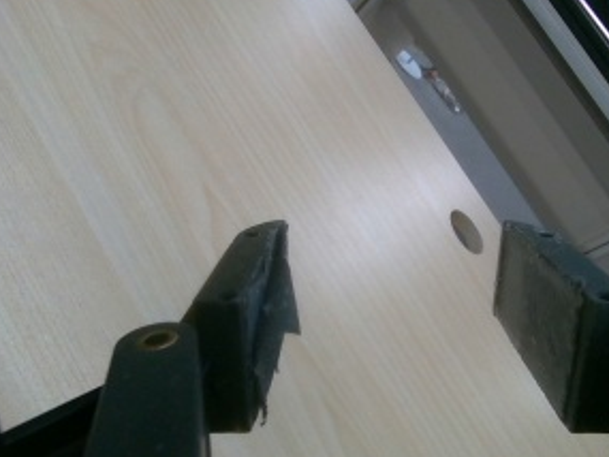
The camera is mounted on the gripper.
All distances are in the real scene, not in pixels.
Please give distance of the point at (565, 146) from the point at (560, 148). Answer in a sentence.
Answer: It comes to 1.6 cm.
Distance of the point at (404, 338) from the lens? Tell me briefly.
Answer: About 31.4 cm.
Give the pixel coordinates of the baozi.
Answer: I can't tell, because I don't see any baozi.
